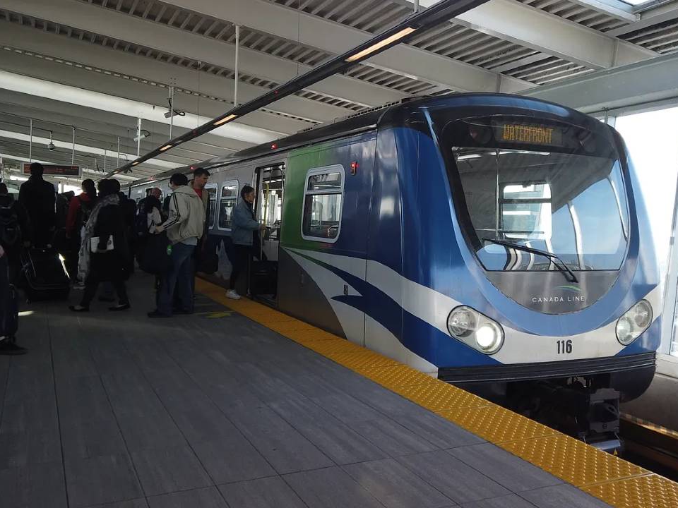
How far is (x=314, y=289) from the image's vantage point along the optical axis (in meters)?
6.18

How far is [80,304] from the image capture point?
7.41 meters

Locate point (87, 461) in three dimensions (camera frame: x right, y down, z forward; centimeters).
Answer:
(-120, 99, 298)

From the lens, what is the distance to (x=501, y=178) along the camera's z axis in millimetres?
4566

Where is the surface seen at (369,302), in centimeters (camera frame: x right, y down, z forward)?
(25, 40, 502)

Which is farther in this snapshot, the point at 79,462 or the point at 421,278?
the point at 421,278

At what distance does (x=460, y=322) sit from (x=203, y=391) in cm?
184

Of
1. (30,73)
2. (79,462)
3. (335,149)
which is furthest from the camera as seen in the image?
(30,73)

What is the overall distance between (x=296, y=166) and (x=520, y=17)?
3.83 m

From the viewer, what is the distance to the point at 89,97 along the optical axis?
16243mm

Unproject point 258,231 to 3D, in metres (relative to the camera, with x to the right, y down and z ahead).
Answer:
(-1.09, -0.30, 8.26)

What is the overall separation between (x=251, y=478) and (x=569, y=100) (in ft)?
25.6

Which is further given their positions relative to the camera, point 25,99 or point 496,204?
point 25,99

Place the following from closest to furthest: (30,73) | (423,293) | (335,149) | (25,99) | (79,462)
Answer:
(79,462), (423,293), (335,149), (30,73), (25,99)

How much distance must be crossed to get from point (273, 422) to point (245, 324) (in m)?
3.13

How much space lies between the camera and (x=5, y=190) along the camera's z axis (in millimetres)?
8389

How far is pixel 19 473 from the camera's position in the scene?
9.25 feet

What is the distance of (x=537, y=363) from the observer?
436 cm

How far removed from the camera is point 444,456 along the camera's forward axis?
3.10 m

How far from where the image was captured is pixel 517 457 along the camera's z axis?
10.1ft

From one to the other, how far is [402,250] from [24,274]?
5542mm

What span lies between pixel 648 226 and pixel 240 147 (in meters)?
19.1

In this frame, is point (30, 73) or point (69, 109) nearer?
point (30, 73)
